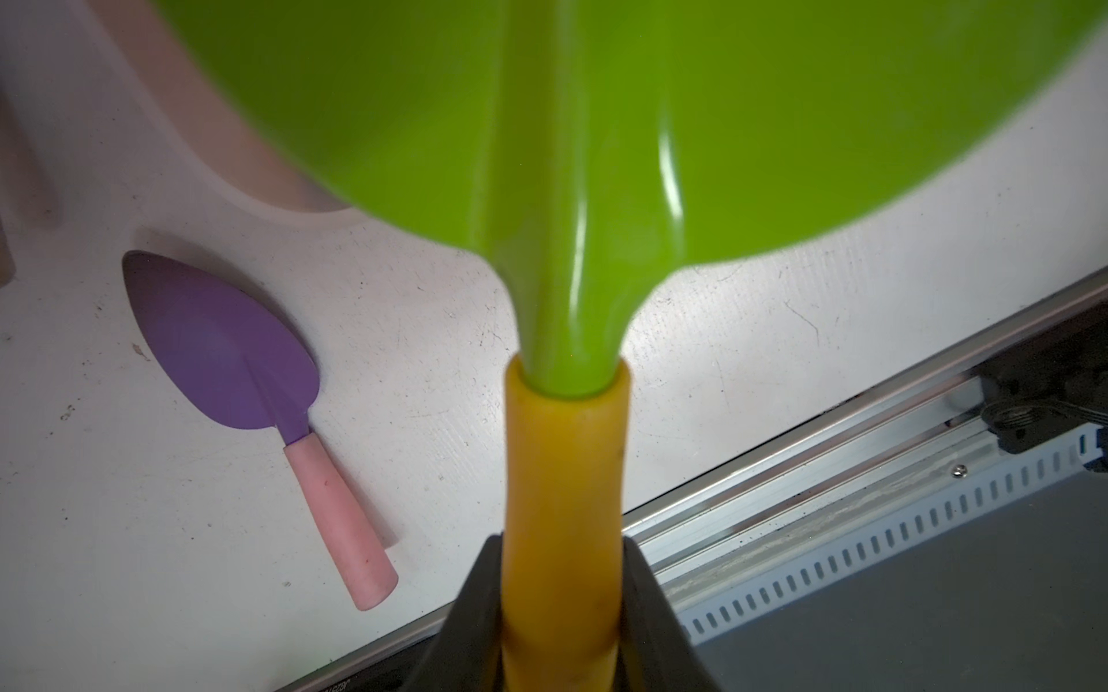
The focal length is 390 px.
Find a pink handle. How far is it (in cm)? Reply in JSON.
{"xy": [352, 541], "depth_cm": 22.3}
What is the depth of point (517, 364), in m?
0.066
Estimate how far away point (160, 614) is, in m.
0.267
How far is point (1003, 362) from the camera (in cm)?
24.3
